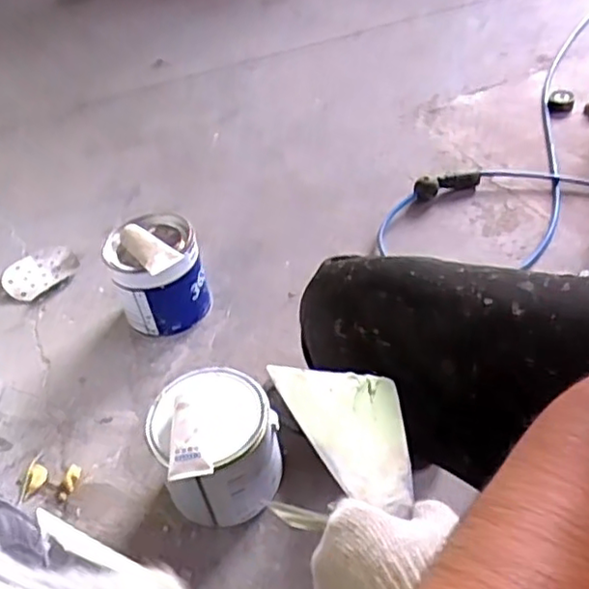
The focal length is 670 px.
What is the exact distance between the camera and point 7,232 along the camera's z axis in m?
1.46

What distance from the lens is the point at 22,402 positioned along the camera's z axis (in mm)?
1075

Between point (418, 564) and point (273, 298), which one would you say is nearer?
point (418, 564)

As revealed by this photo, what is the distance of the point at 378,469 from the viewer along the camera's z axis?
0.40 meters

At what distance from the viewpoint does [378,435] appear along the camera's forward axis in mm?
433

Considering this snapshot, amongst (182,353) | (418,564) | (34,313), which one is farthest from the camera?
(34,313)

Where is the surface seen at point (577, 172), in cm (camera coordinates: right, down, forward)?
(60.2, -26.0, 139.4)

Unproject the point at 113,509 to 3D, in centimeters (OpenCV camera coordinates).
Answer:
(-24.3, 28.9, 90.4)

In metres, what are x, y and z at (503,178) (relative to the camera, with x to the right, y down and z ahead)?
(0.431, -0.240, 1.358)

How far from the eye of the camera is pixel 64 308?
4.083 feet

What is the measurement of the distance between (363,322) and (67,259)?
3.249 ft

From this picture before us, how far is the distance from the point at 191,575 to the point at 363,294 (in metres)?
0.50

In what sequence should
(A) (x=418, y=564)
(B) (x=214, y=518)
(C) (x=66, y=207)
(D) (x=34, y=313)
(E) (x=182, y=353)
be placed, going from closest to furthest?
1. (A) (x=418, y=564)
2. (B) (x=214, y=518)
3. (E) (x=182, y=353)
4. (D) (x=34, y=313)
5. (C) (x=66, y=207)

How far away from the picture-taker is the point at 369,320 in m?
0.49

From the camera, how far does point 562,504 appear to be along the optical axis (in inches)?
8.27

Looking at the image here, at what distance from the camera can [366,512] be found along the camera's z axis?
0.35 meters

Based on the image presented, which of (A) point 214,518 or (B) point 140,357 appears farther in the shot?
(B) point 140,357

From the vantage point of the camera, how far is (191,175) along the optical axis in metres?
1.50

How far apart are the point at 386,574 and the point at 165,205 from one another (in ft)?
4.18

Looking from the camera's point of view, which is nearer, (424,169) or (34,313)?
(34,313)

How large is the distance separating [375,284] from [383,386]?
80 millimetres

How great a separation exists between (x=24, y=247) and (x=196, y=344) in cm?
52.8

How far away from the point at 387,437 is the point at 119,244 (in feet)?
2.60
